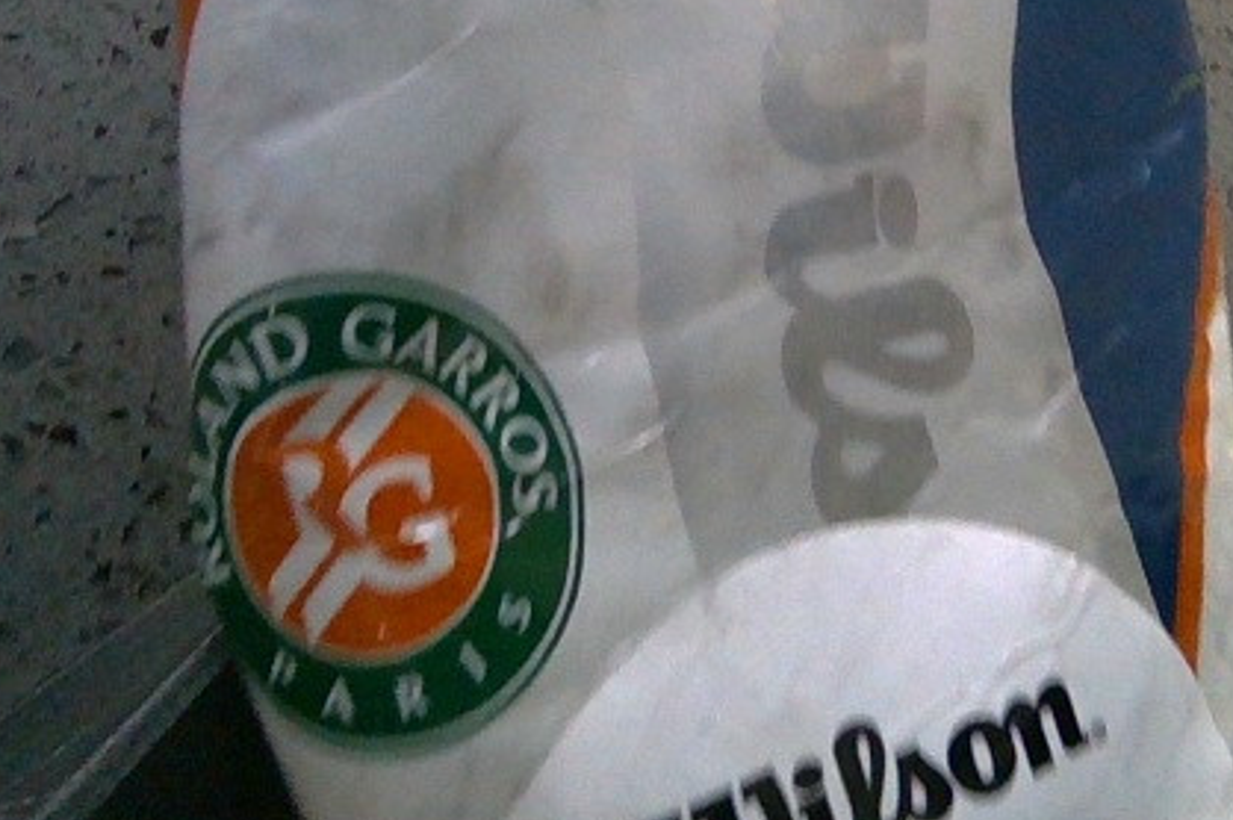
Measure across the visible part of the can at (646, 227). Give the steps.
Real size ~ 7.4 cm
Endpoints: (184, 227), (1216, 227)
Apparent size = 1216 - 184 = 1032 px
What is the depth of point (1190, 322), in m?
0.09
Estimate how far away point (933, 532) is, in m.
0.08
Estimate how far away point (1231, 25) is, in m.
0.20
